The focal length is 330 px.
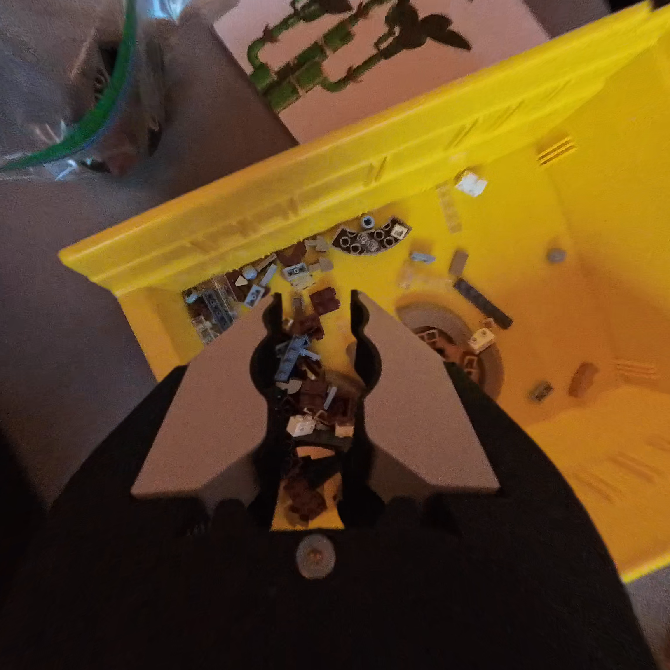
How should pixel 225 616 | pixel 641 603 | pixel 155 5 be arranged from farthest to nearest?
pixel 641 603
pixel 155 5
pixel 225 616

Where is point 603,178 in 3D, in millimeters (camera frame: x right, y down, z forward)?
(158, -93, 201)

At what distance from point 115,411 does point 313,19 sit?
0.971 feet

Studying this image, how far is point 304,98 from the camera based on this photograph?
0.710ft

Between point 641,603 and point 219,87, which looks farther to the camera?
point 641,603

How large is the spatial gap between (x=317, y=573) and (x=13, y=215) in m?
0.286

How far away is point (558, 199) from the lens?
0.233 metres

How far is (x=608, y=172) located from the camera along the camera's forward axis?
0.197 meters

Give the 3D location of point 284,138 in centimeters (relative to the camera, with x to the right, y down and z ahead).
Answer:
(-3.5, -13.2, 21.9)

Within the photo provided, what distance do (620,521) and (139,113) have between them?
323mm

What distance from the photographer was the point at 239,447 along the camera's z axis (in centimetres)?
7.1

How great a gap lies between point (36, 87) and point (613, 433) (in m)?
0.334

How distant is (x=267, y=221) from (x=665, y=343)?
0.248 meters

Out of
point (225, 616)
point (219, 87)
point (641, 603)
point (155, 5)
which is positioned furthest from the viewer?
point (641, 603)

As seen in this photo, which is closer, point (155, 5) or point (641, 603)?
point (155, 5)

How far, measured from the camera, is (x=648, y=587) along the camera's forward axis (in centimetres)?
26.6

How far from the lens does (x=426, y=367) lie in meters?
0.095

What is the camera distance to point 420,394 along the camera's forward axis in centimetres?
8.6

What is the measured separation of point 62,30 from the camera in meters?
0.111

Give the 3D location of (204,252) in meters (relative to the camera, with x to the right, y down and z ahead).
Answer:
(-0.067, -0.042, 0.165)

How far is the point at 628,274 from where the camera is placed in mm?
213

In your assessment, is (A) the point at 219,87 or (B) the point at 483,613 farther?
(A) the point at 219,87

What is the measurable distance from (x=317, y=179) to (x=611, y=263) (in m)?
0.201
